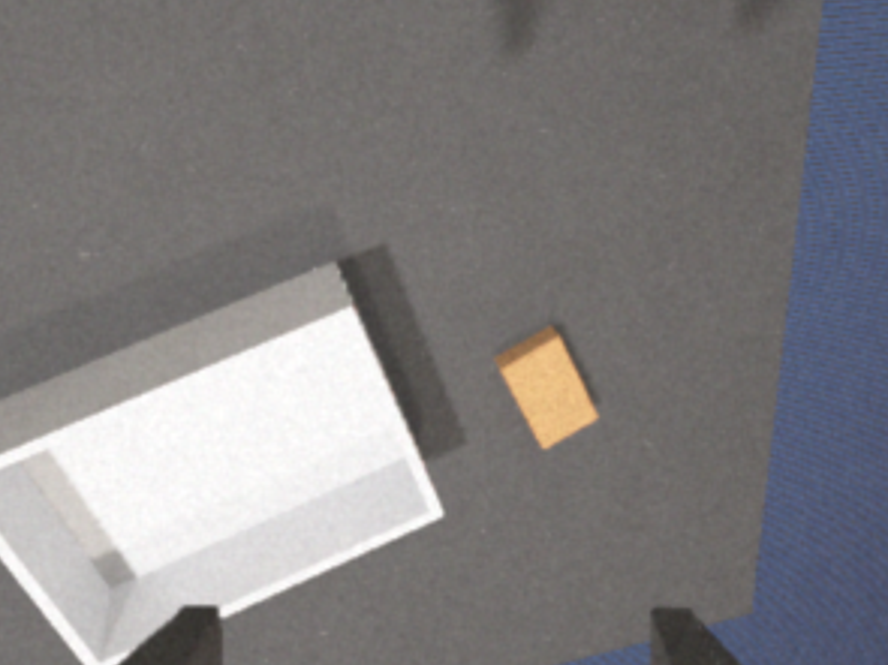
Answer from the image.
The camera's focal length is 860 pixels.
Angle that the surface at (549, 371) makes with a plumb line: 90°
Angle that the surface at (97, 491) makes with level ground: 0°
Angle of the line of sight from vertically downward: 30°
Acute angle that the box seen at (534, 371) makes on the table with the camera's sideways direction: 64°
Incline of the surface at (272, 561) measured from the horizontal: 90°
